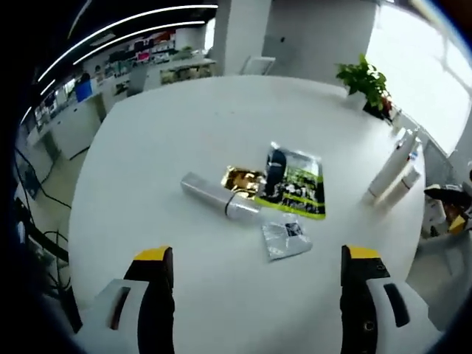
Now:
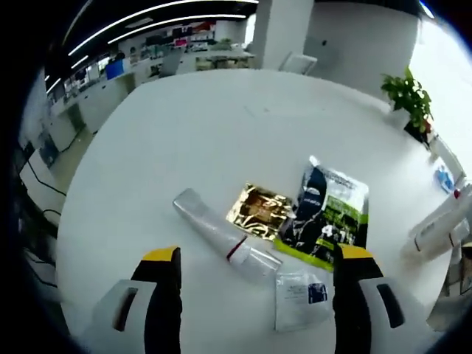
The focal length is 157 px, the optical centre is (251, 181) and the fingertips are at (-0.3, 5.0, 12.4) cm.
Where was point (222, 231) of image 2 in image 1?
[217, 195]
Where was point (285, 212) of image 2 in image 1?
[258, 180]
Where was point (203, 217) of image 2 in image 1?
[203, 188]
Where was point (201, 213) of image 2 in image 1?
[201, 186]
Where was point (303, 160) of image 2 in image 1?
[266, 145]
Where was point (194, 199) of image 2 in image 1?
[195, 177]
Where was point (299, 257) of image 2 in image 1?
[274, 207]
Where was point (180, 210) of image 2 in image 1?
[186, 187]
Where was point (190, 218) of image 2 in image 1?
[195, 190]
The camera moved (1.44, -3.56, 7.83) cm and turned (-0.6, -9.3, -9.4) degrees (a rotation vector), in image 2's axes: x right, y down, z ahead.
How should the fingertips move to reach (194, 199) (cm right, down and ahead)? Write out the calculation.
Same point in image 1: (195, 177)
Lens distortion: small
With the camera's turn undone = (195, 177) rotated by (0.6, 9.3, 9.4) degrees = (224, 169)
Parallax in x = 224 - 194 = 30 px
Pixels from centre = 224 - 251 = -27 px
Depth = (focal length * move right - pixels from centre * move ahead) / parallax = (157 * 1.44 - (-27) * 7.83) / 30 = (226.08 - (-211.41)) / 30 = 437.49 / 30 = 14.6 cm
Right of the camera ~ -5.6 cm
Down from the camera ~ 1.7 cm
Offset = (right, down, depth) - fingertips = (-5.6, 1.7, 14.6) - (-0.3, 5.0, 12.4) = (-5.3, -3.3, 2.2) cm
Is that point where the fingertips would close? no
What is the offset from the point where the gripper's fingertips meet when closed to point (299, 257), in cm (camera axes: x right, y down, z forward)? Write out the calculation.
Same point in image 1: (274, 207)
Lens distortion: too large to triangulate
Depth by eye ~ 14.6 cm
Right of the camera ~ 5.1 cm
Down from the camera ~ 7.9 cm
Offset = (right, down, depth) - fingertips = (5.1, 7.9, 14.6) - (-0.3, 5.0, 12.4) = (5.4, 2.9, 2.2) cm
Is that point where the fingertips would close? no
